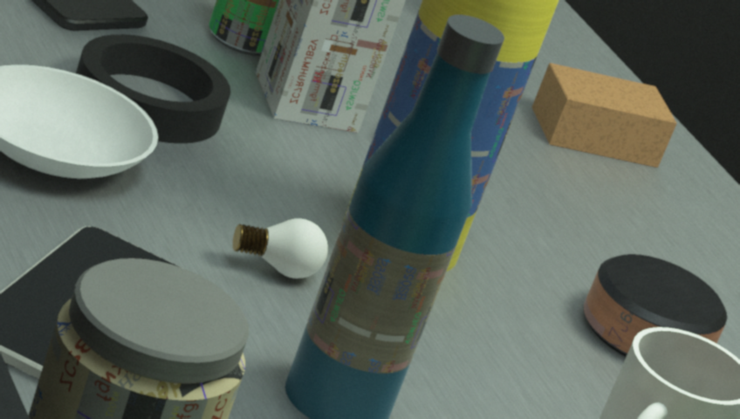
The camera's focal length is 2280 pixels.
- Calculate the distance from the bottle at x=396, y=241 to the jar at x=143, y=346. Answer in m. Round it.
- roughly 0.2 metres
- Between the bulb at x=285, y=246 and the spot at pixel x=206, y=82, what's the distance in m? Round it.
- roughly 0.2 metres
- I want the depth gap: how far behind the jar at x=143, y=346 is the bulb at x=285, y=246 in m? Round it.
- roughly 0.3 metres
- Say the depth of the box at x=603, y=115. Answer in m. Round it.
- roughly 1.6 metres
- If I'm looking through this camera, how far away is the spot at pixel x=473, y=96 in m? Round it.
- roughly 1.1 metres
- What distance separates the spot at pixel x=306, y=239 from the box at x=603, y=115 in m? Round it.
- roughly 0.4 metres
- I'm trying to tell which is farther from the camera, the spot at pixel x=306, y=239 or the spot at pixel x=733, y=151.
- the spot at pixel x=733, y=151
